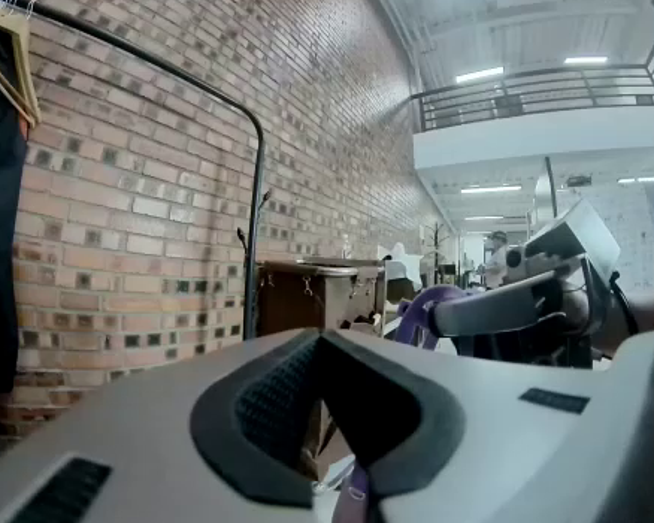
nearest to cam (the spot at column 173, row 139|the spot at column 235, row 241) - The spot at column 173, row 139.
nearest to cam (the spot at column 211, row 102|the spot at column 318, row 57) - The spot at column 211, row 102.
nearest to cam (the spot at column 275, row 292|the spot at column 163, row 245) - The spot at column 163, row 245.
